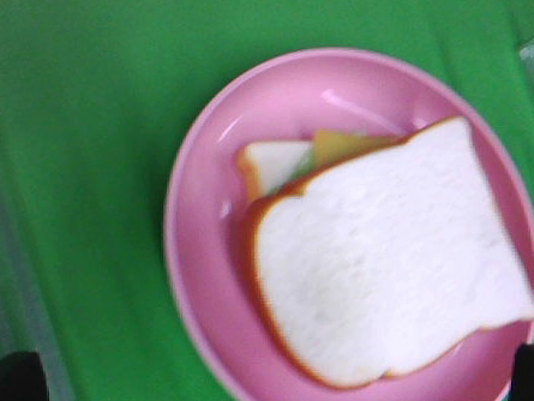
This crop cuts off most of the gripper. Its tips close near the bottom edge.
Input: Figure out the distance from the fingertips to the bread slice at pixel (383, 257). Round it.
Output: Around 17 centimeters, I'd say.
